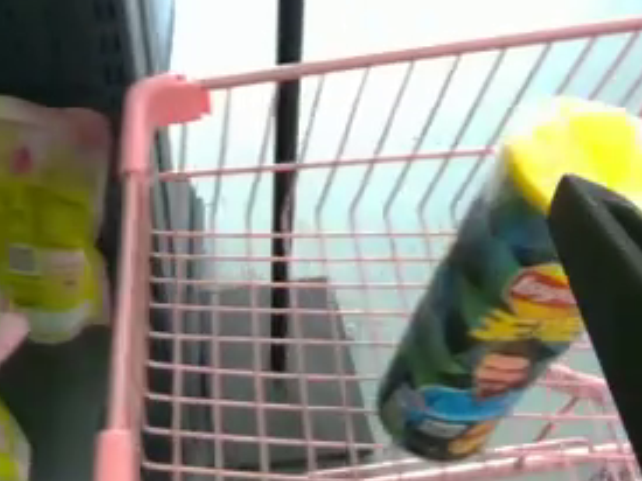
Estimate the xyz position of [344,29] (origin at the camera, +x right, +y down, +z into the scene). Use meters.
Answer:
(0.053, -0.523, 1.905)

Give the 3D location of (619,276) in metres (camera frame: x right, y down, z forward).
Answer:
(0.039, 0.005, 0.109)

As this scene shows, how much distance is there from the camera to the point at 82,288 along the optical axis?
51.0 centimetres

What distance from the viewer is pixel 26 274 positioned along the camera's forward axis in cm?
49.7

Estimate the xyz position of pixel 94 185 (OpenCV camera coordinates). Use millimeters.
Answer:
(-139, -34, 452)

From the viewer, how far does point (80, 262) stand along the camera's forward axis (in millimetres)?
495

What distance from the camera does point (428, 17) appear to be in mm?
1962

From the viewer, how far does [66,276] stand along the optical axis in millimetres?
499

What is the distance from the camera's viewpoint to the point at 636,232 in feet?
0.371

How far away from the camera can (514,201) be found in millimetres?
306

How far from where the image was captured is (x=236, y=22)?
175.0 cm

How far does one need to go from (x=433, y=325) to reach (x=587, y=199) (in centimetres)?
26.4

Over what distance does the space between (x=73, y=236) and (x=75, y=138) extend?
70 millimetres

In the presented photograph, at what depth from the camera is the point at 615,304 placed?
0.363 ft
